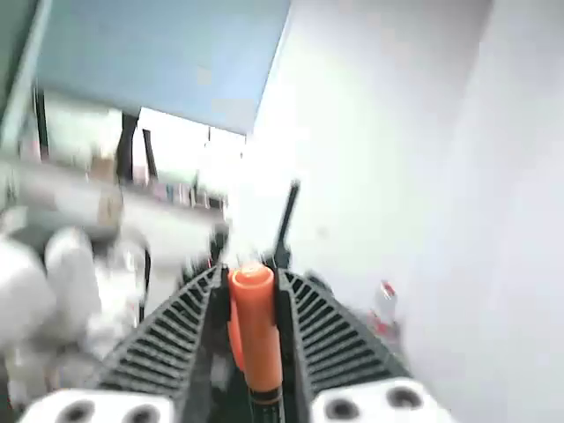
Q1. How far off is the spot at pixel column 321, row 115 from whoever took this picture in m?
A1. Roughly 1.80 metres.

Q2. Please verify whether the lens is less than 3.4 metres from the spot at pixel column 340, row 20.
A2. Yes.

Q3. Where along the depth axis is the spot at pixel column 354, row 149, counting from the camera in m?
A3. 1.80 metres from the camera.

Q4. i need the depth for the spot at pixel column 345, row 37
[m]
A4. Depth: 1.79 metres.

Q5. What's the range from the camera to the spot at pixel column 137, row 72 in m?
A5. I'd say 1.87 metres.

Q6. What's the depth to the spot at pixel column 400, row 156 in m?
A6. Roughly 1.78 metres.

Q7. Any idea how far the spot at pixel column 321, row 115 is from the spot at pixel column 400, row 156 in m?
A7. About 0.40 metres.

